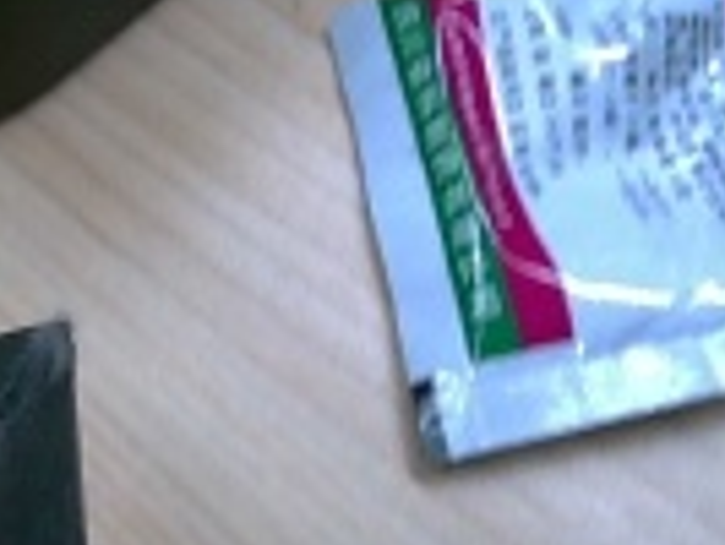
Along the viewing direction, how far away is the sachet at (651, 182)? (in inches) 6.5 in
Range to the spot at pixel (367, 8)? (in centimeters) 17.2 cm
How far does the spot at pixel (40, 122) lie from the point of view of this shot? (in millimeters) 163 mm
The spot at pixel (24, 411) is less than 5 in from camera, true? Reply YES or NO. YES
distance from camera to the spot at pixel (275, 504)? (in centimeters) 14.3 cm
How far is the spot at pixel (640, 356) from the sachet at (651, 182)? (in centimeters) 2.8 cm
